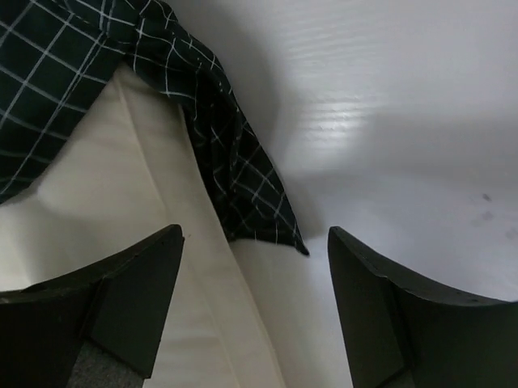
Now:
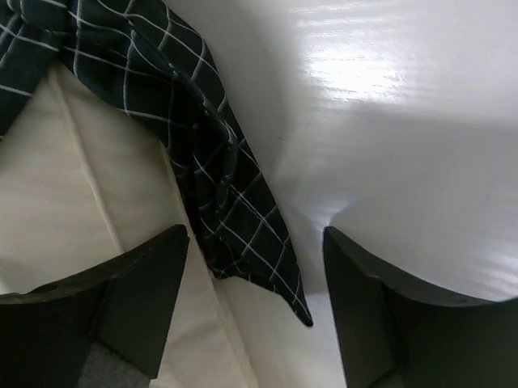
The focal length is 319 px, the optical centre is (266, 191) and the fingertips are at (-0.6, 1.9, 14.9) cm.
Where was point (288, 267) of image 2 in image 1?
[286, 211]
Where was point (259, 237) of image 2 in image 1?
[263, 189]
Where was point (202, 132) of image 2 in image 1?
[217, 110]
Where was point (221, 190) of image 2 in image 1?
[232, 152]
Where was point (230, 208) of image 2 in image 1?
[239, 170]
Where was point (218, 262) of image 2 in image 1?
[228, 221]
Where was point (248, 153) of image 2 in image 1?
[249, 130]
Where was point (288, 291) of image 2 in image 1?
[288, 227]
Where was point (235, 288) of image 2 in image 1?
[243, 245]
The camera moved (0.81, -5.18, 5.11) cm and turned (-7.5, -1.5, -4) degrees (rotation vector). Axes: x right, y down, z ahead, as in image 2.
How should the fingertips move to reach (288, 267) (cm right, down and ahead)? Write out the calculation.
Match in image 1: (286, 211)
Lens distortion: small
Corrected for the turn = (286, 211) rotated by (7.5, 1.5, 4) degrees = (294, 171)
Parallax in y = 171 - 267 = -96 px
Pixels from centre = 171 - 191 = -20 px
Depth = (focal length * move down - pixels from centre * move ahead) / parallax = (319 * (-5.18) - (-20) * 5.11) / (-96) = (-1652.42 - (-102.2)) / (-96) = -1550.22 / (-96) = 16.1 cm
Right of the camera = (x - centre x) * depth / focal length = (288 - 266) * 16.1 / 319 = 1.1 cm
Down from the camera = (y - centre y) * depth / focal length = (267 - 191) * 16.1 / 319 = 3.8 cm
From the fingertips = (right, down, depth) - fingertips = (1.1, 3.8, 16.1) - (-0.6, 1.9, 14.9) = (1.7, 1.9, 1.2) cm
Would closing now pinch that exact spot? no
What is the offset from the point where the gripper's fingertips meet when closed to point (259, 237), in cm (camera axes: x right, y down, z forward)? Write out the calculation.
Match in image 1: (263, 189)
Lens distortion: small
Corrected for the turn = (263, 189) rotated by (7.5, 1.5, 4) degrees = (273, 147)
Parallax in y = 147 - 237 = -90 px
Pixels from centre = 147 - 191 = -44 px
Depth = (focal length * move down - pixels from centre * move ahead) / parallax = (319 * (-5.18) - (-44) * 5.11) / (-90) = (-1652.42 - (-224.84)) / (-90) = -1427.58 / (-90) = 15.9 cm
Right of the camera = (x - centre x) * depth / focal length = (259 - 266) * 15.9 / 319 = -0.3 cm
Down from the camera = (y - centre y) * depth / focal length = (237 - 191) * 15.9 / 319 = 2.3 cm
From the fingertips = (right, down, depth) - fingertips = (-0.3, 2.3, 15.9) - (-0.6, 1.9, 14.9) = (0.3, 0.4, 1.0) cm
Would closing now pinch that exact spot? yes
